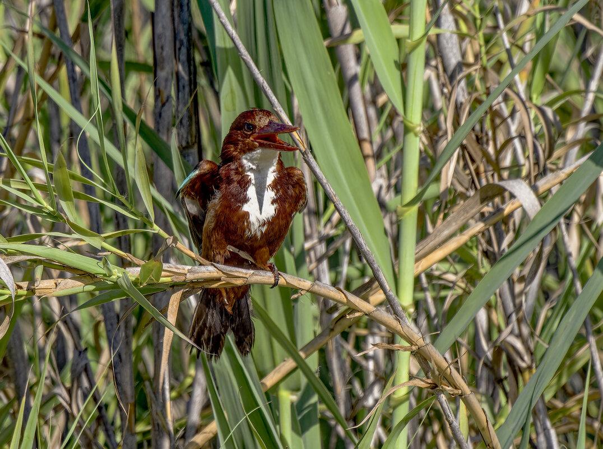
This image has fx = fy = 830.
depth from camera for the bird
=> 0.773 m
So how far away from us is pixel 328,83 in this picture?
=> 0.665 m
Which of pixel 329,223 or pixel 263,49 is the shorter distance from the camera?
=> pixel 263,49
What's the distance to pixel 247,342 from the camera position?
=> 0.734 m
